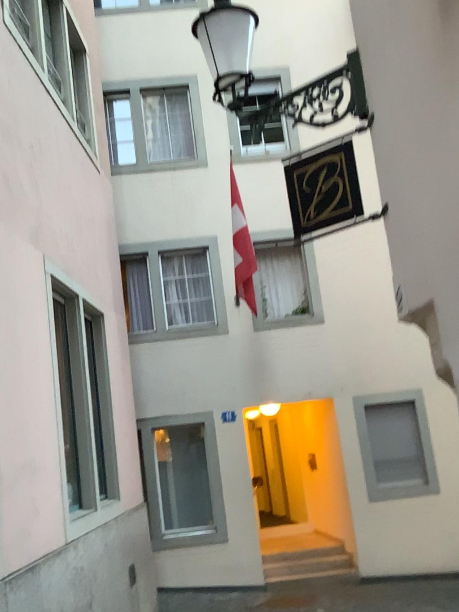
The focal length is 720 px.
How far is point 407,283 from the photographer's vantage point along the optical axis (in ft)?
12.1

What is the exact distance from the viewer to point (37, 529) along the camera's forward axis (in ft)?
15.8

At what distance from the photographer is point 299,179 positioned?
4.70m

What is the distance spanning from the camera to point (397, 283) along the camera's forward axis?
12.3 ft

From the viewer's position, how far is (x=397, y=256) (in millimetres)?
3739

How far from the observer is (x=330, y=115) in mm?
4594

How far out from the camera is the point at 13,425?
4.63m

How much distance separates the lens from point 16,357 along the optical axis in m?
4.81

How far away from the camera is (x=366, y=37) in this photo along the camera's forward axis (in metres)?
4.14
